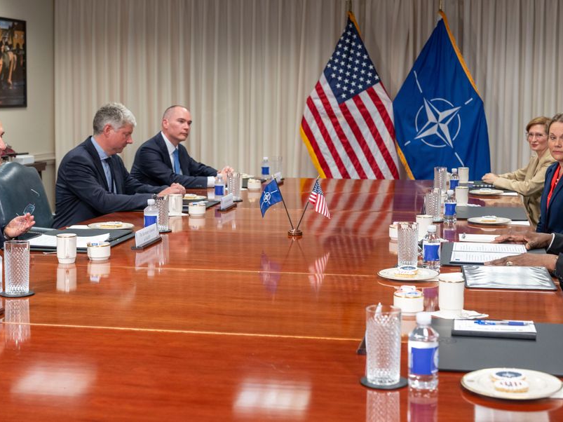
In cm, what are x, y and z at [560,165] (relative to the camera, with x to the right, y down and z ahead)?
(164, -27, 498)

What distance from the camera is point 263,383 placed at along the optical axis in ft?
6.12

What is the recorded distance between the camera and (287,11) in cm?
850

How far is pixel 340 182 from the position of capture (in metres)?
6.92

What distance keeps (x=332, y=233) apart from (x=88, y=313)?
71.4 inches

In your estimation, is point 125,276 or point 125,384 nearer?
point 125,384

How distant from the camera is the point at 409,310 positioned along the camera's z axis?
2405 millimetres

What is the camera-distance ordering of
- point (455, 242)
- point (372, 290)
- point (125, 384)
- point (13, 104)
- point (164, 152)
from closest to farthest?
1. point (125, 384)
2. point (372, 290)
3. point (455, 242)
4. point (164, 152)
5. point (13, 104)

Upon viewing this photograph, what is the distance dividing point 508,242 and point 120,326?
203 cm

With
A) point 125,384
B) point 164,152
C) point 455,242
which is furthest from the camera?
point 164,152

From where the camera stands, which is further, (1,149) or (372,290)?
(1,149)

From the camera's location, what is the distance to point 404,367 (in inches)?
77.0

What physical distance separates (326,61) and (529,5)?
202cm

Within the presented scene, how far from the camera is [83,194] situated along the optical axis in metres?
5.11

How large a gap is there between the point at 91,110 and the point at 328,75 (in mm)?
2530

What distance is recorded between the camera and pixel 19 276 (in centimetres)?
268

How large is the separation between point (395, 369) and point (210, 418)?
426 mm

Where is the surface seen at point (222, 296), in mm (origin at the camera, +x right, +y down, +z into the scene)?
(-187, 274, 2711)

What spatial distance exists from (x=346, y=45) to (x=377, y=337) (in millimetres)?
6654

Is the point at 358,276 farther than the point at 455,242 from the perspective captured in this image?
No

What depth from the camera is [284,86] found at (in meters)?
8.60

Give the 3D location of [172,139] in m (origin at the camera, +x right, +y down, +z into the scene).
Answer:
(-0.86, -0.56, 6.73)

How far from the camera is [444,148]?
811cm
